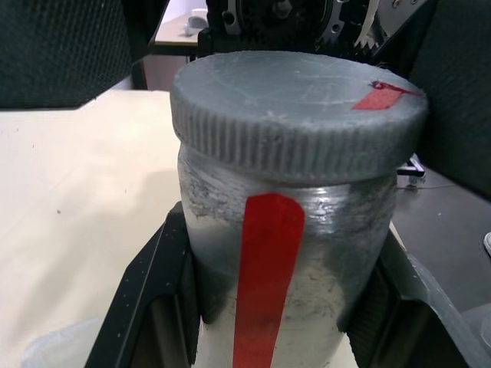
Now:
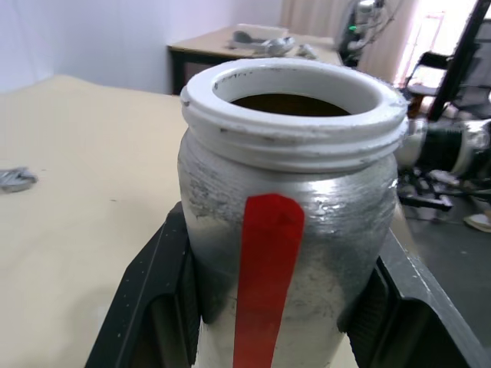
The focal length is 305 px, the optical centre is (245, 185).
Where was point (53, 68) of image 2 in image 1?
out of view
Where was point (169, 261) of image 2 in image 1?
on the gripper
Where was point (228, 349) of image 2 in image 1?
on the gripper
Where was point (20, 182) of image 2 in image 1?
out of view
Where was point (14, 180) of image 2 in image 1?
out of view
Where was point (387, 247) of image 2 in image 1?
on the gripper
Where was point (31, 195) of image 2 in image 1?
out of view
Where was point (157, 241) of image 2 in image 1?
on the gripper
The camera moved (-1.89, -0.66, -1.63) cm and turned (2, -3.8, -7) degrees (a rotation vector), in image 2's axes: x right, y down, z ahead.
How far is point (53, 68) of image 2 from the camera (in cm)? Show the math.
Same point in image 1: out of view, so can't triangulate
Depth ≈ 76.7 cm
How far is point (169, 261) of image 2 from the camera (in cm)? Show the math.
Same point in image 1: it moves with the camera, so can't triangulate
Depth ≈ 6.3 cm
